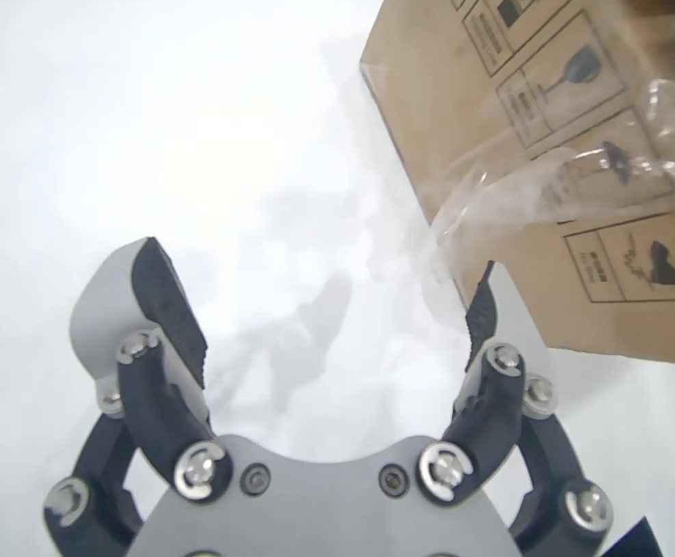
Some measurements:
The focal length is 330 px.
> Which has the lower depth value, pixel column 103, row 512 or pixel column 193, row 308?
pixel column 103, row 512
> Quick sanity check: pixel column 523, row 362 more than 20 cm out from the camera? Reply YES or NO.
NO
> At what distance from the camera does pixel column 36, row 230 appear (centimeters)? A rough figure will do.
19 cm
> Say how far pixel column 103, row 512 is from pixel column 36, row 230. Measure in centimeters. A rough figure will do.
20 cm
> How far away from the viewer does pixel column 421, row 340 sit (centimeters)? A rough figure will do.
24 cm
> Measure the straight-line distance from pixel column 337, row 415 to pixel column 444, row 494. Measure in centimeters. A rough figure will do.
17 cm
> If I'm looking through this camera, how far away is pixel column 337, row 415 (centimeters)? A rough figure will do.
22 cm
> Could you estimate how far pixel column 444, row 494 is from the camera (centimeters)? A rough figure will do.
6 cm
